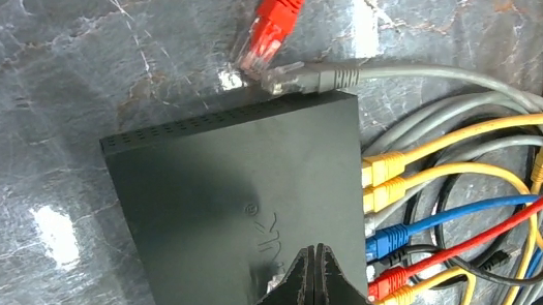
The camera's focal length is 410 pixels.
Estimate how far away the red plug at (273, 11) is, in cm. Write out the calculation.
Actual span ≈ 1.5 cm
Edge pixels: (260, 6), (295, 20)
Span in the image = √((295 − 260)² + (20 − 6)²) = 38 px
Depth = focal length × actual span ÷ span in the image = 410 × 1.5 ÷ 38 = 16.2 cm
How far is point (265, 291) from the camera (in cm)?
18.3
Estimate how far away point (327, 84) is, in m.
0.170
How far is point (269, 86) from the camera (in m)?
0.162
